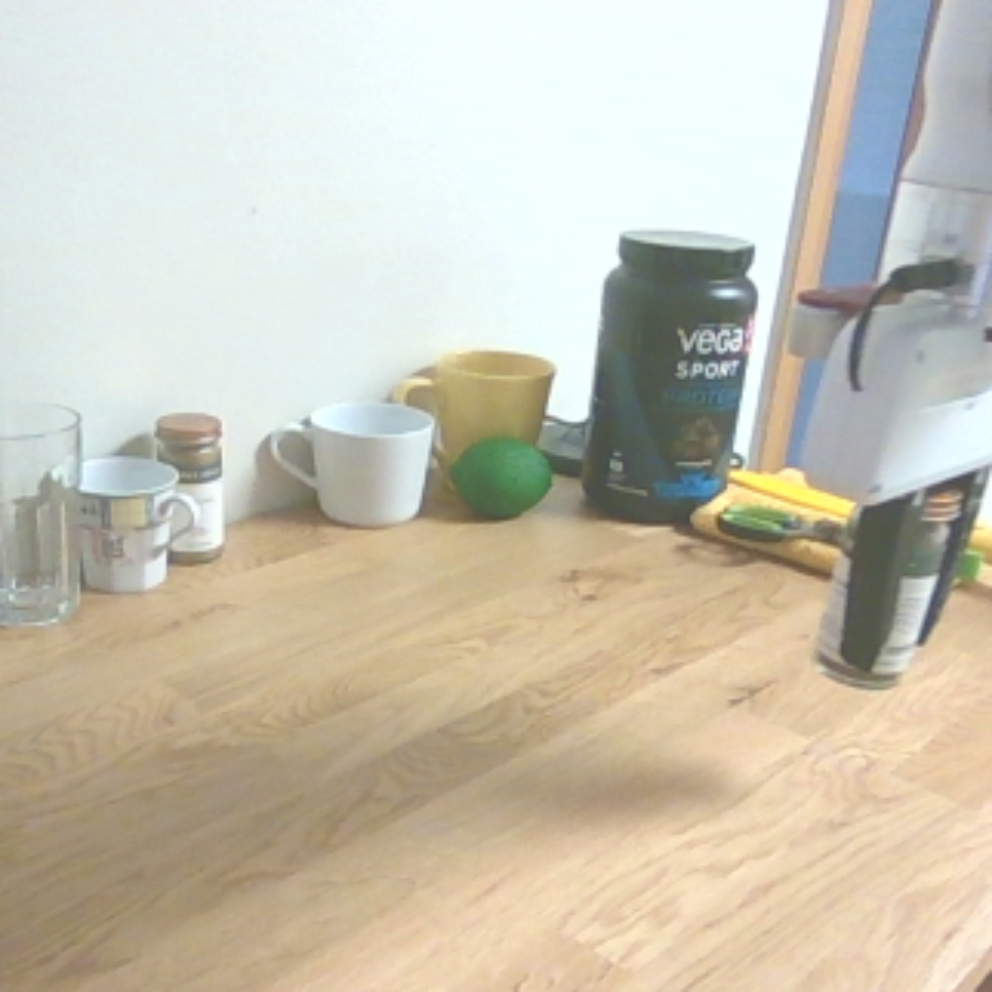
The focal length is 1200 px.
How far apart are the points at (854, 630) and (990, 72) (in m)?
0.278
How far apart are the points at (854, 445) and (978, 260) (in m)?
0.093
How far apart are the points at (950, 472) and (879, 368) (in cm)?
13.3
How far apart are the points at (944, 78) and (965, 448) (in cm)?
16.1
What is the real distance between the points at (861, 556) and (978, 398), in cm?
8.7
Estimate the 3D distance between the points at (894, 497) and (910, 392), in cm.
6.2
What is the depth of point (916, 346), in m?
0.494
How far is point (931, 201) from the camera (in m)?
0.510
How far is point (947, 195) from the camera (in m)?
0.504
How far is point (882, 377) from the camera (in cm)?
49.0
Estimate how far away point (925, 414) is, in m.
0.521
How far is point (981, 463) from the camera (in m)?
0.590
